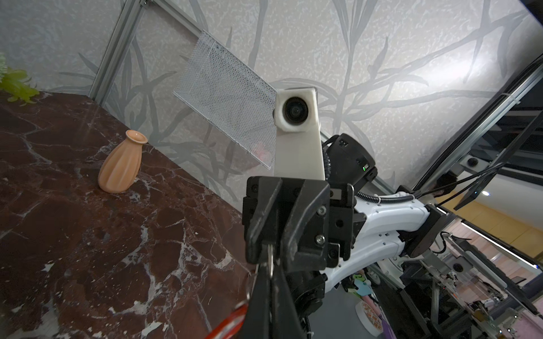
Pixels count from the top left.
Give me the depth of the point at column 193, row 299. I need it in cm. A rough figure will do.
35 centimetres.
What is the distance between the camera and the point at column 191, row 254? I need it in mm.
Maybe 413 millimetres.
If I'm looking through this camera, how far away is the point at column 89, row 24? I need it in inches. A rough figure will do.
Maybe 20 inches.
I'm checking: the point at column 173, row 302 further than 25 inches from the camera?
no
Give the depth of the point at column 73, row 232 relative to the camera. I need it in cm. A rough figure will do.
The camera is 31 centimetres from the point at column 73, row 232.
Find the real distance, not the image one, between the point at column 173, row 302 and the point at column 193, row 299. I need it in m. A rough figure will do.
Somewhere around 0.04 metres.
